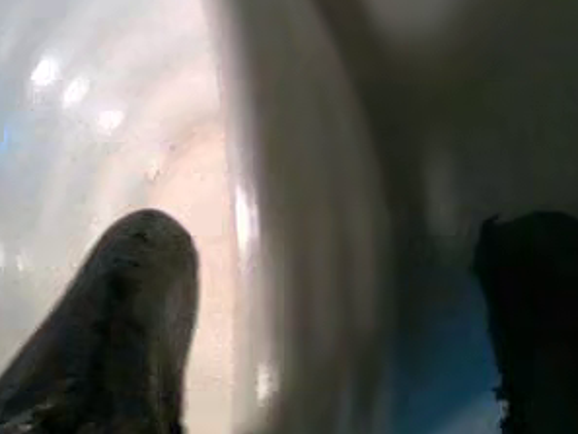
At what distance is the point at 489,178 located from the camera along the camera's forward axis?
0.348ft

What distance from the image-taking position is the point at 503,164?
105mm

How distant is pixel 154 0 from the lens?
0.150m

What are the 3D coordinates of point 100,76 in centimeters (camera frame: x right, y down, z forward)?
(-4.0, -3.0, 16.7)

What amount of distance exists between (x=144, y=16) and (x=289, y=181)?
9.4 centimetres

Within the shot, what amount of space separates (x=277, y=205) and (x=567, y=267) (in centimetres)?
3.5

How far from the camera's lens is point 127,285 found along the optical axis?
0.083 m

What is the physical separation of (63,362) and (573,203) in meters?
0.062

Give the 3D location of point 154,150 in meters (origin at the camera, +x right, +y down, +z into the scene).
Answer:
(-0.028, -0.014, 0.164)

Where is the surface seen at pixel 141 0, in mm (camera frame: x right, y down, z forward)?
(-29, -42, 152)

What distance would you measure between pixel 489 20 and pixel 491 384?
0.049 meters

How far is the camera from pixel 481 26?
0.358 ft

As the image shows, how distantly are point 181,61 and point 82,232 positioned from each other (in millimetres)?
48

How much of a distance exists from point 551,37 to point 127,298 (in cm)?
6.3

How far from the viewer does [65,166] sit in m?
0.176

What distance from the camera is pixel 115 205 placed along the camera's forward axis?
0.561 ft

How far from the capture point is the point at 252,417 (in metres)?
0.068

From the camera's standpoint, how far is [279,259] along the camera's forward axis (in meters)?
0.067
